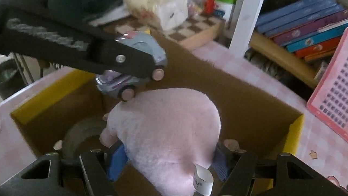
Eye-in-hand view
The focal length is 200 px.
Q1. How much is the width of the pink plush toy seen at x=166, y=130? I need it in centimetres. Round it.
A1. I'd estimate 7 cm.

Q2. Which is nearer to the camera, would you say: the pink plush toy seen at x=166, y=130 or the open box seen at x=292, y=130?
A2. The pink plush toy, it seems.

